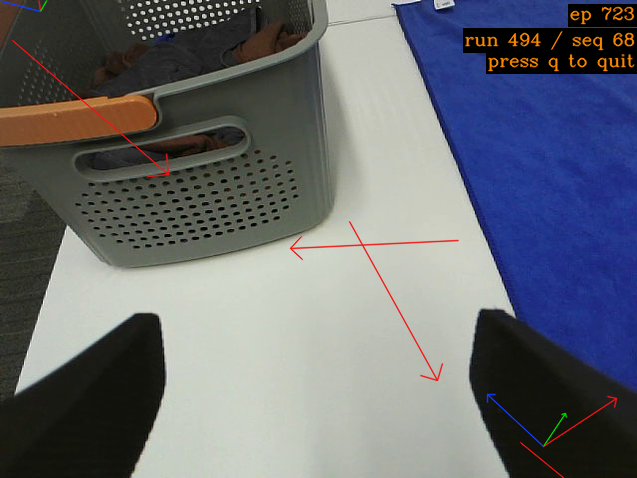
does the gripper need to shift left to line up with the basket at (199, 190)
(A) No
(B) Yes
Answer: (B)
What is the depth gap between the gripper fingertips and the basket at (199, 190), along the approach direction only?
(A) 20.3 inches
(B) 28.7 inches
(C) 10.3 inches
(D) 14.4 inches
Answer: (C)
